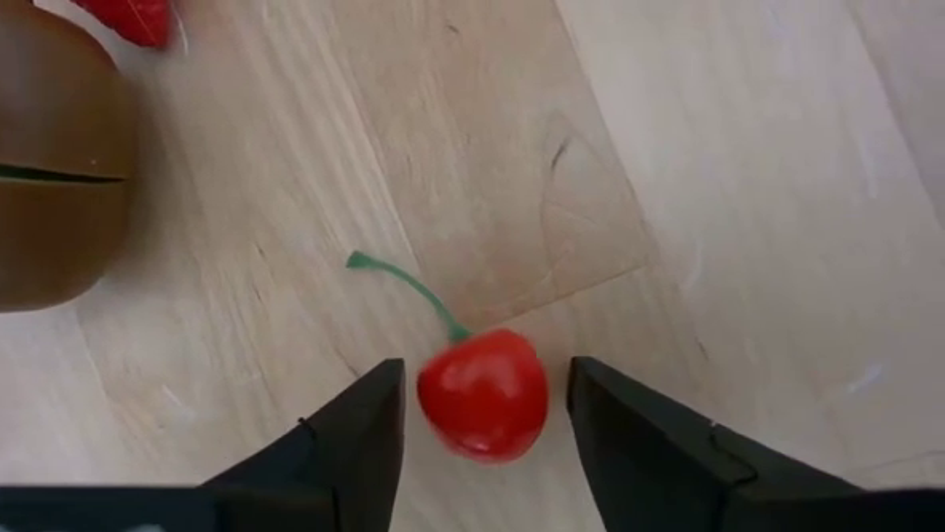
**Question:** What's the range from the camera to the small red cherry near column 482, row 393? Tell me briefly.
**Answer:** Around 99 mm.

